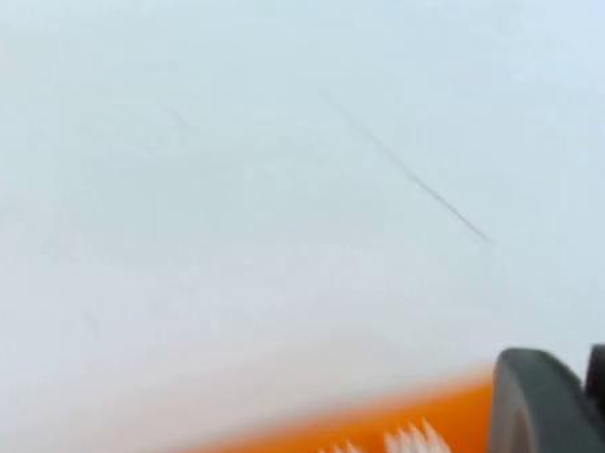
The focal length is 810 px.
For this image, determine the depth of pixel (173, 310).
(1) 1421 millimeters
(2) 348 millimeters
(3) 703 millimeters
(2) 348 millimeters
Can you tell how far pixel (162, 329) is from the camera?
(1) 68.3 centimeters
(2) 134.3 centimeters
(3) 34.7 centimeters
(3) 34.7 centimeters
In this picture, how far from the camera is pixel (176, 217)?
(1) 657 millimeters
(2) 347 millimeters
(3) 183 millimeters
(2) 347 millimeters
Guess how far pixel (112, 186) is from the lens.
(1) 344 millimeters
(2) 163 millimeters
(1) 344 millimeters
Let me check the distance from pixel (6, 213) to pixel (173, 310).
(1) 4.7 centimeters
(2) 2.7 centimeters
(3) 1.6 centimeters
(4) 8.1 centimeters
(4) 8.1 centimeters
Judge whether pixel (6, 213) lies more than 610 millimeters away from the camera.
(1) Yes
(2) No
(2) No
